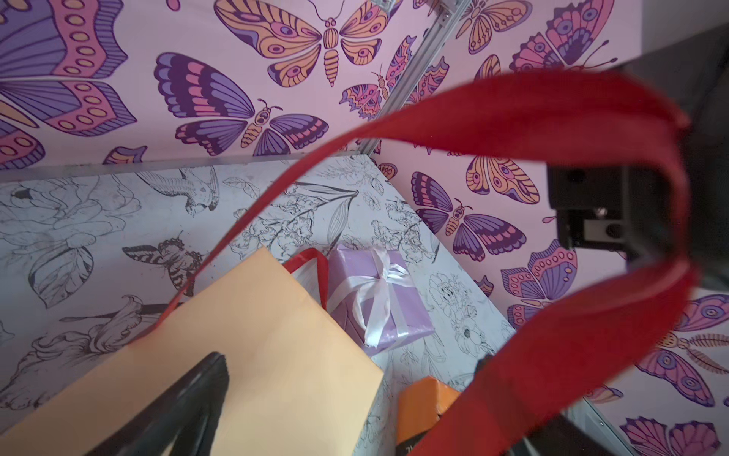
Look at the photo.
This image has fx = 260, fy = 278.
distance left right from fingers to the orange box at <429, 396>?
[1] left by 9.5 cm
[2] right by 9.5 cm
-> 2
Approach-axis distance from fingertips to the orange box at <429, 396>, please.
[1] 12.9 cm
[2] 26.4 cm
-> 1
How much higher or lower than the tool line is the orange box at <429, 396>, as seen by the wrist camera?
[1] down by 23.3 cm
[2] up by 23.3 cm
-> 1
